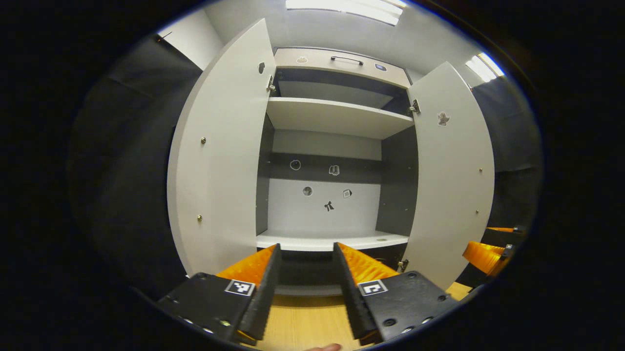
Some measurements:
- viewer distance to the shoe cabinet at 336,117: 17.0 inches.
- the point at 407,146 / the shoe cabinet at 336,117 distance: 10.0 inches.
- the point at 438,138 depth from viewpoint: 11.0 inches.
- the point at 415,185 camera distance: 15.3 inches.
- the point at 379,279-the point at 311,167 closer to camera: The point at 379,279.
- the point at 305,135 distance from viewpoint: 23.1 inches.
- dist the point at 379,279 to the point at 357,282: 0.6 inches.
